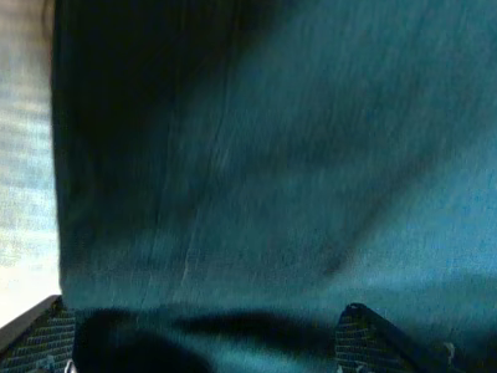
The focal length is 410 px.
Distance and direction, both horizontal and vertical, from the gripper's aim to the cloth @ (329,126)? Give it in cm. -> Right: 2.8 cm and up: 4.2 cm
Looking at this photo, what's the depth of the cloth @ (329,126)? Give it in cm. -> 9.1 cm
